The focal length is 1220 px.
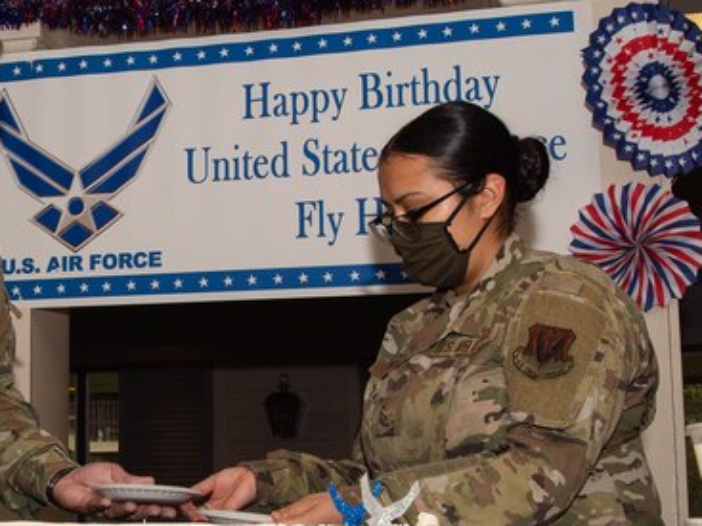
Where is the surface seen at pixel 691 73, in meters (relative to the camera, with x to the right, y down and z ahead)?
(0.84, -0.47, 3.25)

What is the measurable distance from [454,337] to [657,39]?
4.73ft

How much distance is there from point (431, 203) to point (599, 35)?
51.2 inches

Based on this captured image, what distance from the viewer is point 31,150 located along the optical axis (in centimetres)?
345

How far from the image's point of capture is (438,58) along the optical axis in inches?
132

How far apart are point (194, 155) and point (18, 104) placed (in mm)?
558

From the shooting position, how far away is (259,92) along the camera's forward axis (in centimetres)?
341

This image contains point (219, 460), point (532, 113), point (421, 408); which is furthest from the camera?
point (219, 460)

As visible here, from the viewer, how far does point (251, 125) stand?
3.39m

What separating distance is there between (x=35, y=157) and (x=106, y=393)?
8363 millimetres

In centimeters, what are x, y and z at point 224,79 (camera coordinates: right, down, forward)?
(-35, -51, 344)

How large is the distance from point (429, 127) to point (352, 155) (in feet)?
3.88

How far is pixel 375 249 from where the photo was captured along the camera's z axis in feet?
10.7

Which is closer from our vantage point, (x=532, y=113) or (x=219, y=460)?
(x=532, y=113)

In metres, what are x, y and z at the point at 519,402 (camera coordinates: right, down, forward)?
(0.25, 0.21, 1.85)

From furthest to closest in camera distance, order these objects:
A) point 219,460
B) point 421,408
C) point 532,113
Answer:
1. point 219,460
2. point 532,113
3. point 421,408

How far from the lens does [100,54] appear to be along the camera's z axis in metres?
3.48

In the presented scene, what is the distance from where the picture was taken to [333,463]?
2237mm

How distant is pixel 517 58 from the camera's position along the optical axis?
10.9 feet

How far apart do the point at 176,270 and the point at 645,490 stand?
1.63 metres

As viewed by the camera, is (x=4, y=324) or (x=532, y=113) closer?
(x=4, y=324)

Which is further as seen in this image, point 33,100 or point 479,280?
point 33,100

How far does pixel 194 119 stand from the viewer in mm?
3422
